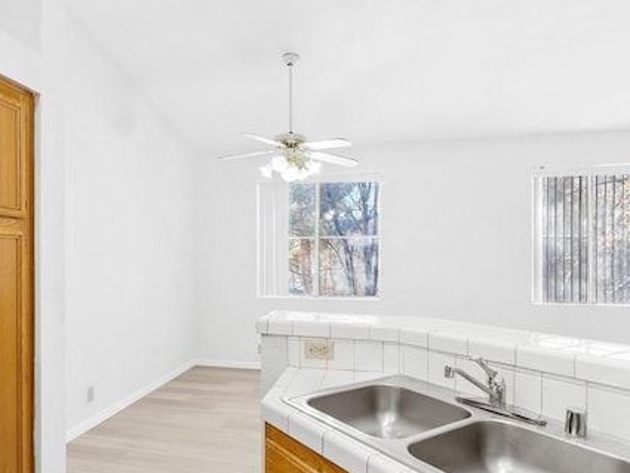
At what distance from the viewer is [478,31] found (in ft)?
12.3

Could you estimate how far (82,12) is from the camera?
3.34m

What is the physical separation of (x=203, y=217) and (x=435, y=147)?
108 inches

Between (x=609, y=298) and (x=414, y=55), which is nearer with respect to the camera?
(x=414, y=55)

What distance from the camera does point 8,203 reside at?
2.07 meters

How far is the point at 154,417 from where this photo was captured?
3.94 m

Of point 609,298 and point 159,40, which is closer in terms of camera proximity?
point 159,40

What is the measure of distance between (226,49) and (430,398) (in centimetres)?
305

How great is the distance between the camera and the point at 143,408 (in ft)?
13.6

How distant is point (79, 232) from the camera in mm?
3544

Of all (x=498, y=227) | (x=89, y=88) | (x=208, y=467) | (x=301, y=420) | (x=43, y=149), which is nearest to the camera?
(x=301, y=420)

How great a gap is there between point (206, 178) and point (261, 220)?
837 mm

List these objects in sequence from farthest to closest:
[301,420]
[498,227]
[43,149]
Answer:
[498,227]
[43,149]
[301,420]

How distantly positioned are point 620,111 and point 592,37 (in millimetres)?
1373

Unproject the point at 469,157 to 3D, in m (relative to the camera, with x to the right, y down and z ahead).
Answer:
(1.61, -0.82, 5.60)

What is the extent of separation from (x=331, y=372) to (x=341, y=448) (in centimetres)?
72

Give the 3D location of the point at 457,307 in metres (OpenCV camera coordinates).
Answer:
(1.51, 0.77, 5.57)

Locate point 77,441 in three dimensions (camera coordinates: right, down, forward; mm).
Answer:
(-1684, 1453, 3376)

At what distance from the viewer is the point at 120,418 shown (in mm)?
3863

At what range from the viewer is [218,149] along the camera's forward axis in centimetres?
588

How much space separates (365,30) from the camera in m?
3.64

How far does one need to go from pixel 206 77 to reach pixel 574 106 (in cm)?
327

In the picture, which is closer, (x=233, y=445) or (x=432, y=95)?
(x=233, y=445)
